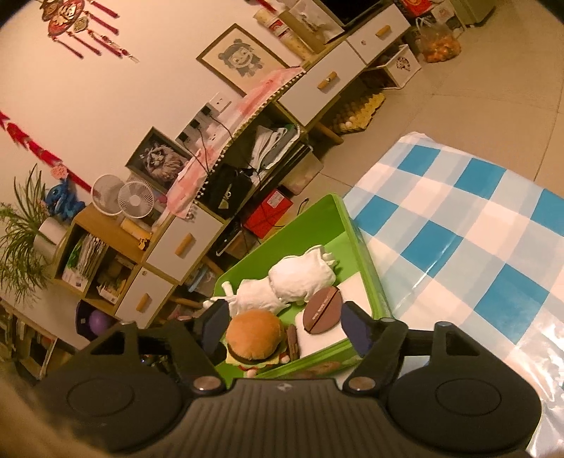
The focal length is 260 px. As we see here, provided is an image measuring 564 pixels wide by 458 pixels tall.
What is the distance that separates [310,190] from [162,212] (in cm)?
72.7

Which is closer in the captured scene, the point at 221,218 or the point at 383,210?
the point at 383,210

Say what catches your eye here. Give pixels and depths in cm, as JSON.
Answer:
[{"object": "checked tablecloth", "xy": [476, 247], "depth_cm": 20.7}, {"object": "green bin", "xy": [367, 261], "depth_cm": 24.8}, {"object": "white sponge block", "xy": [317, 338], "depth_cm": 25.5}, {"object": "plush burger", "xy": [252, 338], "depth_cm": 28.4}]

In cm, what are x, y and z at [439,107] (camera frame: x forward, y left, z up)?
(80.1, -61.6, 54.4)

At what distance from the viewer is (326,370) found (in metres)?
0.242

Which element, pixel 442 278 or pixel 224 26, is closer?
pixel 442 278

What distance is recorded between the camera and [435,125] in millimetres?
778

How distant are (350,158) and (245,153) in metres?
0.473

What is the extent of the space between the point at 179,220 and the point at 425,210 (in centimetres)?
99.9

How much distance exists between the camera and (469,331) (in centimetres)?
17.5

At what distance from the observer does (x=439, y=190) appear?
27.7cm

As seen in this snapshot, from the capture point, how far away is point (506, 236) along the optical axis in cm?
18.5

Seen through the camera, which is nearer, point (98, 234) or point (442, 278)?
point (442, 278)

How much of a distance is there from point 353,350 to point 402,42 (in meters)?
1.558

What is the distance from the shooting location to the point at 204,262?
121.8 centimetres

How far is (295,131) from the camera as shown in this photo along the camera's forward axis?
3.415 ft

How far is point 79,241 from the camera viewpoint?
95.7 cm

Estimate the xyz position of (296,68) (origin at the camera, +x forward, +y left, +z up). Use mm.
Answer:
(953, -53, 765)
